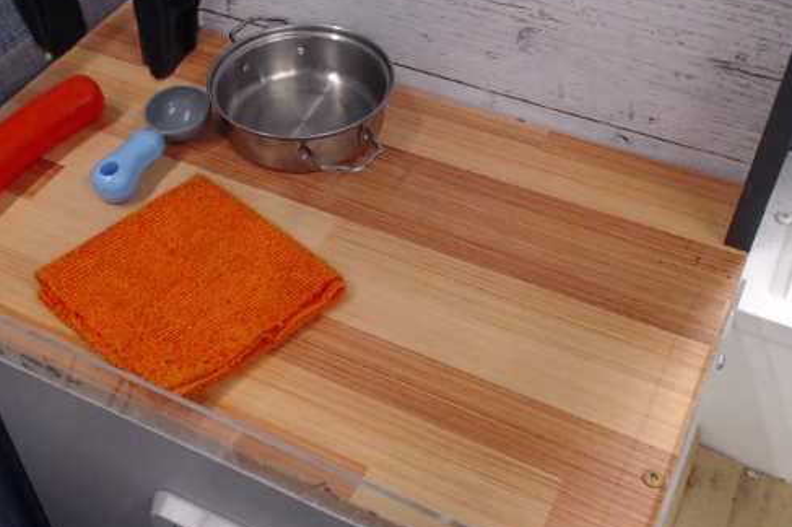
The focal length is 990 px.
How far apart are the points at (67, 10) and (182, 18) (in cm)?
5.8
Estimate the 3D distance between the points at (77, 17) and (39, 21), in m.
0.026
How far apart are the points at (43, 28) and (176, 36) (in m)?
0.059
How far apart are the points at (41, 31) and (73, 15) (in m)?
0.022
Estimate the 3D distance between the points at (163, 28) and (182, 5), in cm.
1.3
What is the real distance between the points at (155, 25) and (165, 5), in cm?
1.1
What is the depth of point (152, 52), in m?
0.407
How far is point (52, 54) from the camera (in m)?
0.435
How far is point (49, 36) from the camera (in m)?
0.430
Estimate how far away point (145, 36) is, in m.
0.401
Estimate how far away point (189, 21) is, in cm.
41.8
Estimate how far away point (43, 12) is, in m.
0.422
